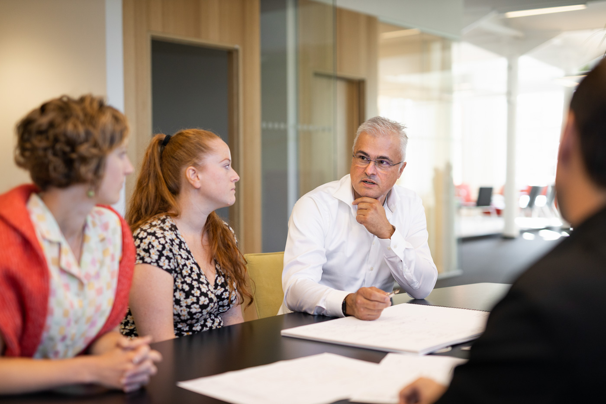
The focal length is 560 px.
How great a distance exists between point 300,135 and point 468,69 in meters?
7.20

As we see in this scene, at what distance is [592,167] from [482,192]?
37.4 ft

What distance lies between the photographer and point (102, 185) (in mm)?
1058

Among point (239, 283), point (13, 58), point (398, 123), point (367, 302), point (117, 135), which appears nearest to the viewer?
point (117, 135)

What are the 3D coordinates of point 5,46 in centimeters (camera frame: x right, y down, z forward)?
(-236, -124, 447)

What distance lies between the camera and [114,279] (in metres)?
1.16

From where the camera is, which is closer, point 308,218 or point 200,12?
point 308,218

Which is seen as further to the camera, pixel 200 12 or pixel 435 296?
pixel 200 12

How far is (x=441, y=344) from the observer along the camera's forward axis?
52.5 inches

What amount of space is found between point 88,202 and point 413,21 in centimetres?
632

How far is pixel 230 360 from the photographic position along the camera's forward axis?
4.08 ft

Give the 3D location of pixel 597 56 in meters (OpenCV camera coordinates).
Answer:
(0.65, -0.32, 1.24)

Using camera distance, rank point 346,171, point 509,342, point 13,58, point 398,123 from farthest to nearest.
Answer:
point 346,171
point 13,58
point 398,123
point 509,342

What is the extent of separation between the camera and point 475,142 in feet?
37.1

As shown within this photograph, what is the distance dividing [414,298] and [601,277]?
147 centimetres

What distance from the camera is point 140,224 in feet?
6.24

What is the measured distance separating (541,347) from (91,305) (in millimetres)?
834

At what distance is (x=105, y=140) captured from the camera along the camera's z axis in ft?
3.41

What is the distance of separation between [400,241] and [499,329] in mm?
1449

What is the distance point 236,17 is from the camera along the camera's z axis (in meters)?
4.87

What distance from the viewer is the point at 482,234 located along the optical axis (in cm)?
1191

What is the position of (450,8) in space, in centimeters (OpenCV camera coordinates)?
(189, -246, 720)

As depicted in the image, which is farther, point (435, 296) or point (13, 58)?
point (13, 58)
